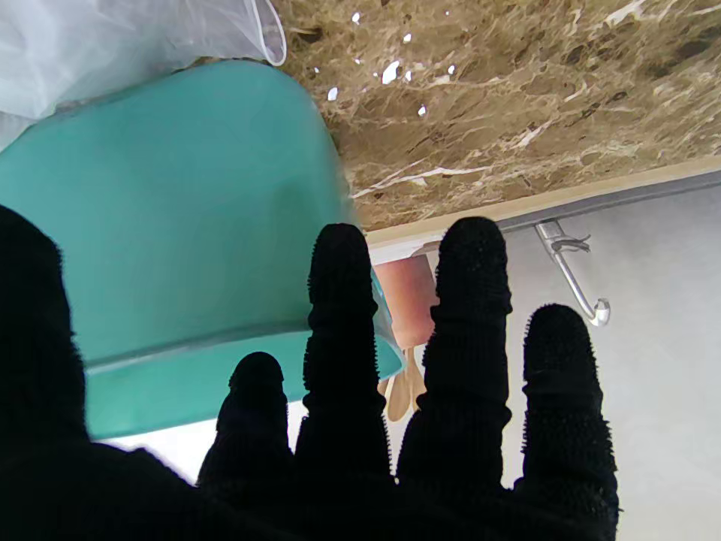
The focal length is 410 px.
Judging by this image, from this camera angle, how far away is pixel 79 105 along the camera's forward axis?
0.199m

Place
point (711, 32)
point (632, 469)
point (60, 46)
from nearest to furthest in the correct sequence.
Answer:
point (60, 46) < point (711, 32) < point (632, 469)

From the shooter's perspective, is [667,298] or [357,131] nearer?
[357,131]

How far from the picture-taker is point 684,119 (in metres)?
0.345

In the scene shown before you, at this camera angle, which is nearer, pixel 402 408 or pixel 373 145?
pixel 373 145

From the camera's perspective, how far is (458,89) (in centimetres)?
26.6

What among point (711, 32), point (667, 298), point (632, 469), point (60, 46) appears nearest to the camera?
point (60, 46)

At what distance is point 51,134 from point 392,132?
202 millimetres

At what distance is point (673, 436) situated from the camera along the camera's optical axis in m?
0.351

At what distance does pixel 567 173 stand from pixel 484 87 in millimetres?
159

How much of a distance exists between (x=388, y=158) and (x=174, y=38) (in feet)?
0.544

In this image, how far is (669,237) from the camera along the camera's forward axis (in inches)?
16.89

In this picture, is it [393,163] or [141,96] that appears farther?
[393,163]

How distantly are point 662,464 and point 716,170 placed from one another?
0.985 feet

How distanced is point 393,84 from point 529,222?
10.23 inches

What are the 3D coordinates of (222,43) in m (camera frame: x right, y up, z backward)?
(-0.067, 0.110, -0.195)

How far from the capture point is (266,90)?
19.6 centimetres

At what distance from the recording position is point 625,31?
0.825ft

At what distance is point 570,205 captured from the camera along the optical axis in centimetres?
44.1

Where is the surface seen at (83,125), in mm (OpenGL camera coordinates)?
(-137, 72, -193)

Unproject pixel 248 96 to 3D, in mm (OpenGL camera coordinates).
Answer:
(-53, 82, -191)

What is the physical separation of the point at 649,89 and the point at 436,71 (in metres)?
0.164

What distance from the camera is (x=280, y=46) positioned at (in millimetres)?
202
